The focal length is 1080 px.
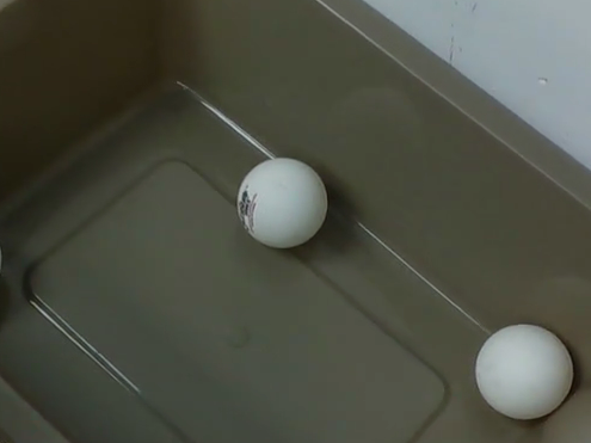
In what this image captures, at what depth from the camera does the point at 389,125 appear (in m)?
0.466

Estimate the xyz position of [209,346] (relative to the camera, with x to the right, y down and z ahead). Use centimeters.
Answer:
(-3.7, 5.4, 46.7)

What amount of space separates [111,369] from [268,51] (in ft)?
0.515

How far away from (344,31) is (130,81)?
119 millimetres

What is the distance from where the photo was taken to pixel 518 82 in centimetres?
43.8

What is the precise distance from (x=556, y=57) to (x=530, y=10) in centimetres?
2.1

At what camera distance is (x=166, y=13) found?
50.9 centimetres

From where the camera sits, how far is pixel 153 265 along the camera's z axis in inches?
19.09

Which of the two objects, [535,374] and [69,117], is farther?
[69,117]

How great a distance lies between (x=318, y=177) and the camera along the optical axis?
487 mm

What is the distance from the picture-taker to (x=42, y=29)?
0.458m

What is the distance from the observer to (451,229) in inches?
18.73

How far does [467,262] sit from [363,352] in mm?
61

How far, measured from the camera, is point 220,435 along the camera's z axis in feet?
1.463

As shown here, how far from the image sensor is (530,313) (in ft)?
1.549

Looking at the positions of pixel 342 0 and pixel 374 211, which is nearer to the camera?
pixel 342 0

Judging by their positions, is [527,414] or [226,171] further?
[226,171]

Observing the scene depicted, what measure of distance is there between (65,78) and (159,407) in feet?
0.497

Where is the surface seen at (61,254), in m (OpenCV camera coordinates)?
(-0.104, 0.015, 0.483)

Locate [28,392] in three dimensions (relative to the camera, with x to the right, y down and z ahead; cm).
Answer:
(-11.1, 7.1, 44.7)

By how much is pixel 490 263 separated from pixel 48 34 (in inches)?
8.36
